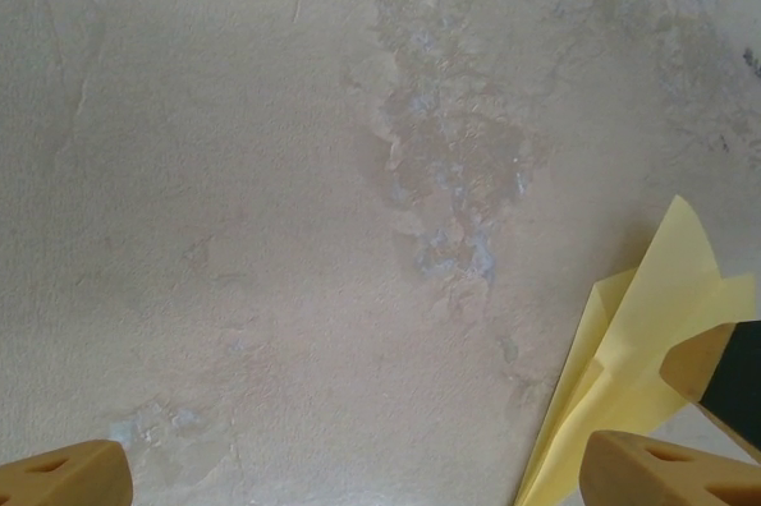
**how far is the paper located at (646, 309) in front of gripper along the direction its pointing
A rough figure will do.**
17 cm.

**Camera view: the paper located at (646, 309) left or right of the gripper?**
Right.

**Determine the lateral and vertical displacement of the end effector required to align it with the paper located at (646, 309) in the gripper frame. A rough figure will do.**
16 cm right, then 6 cm down.

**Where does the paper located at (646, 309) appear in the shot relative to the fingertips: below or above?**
Above.

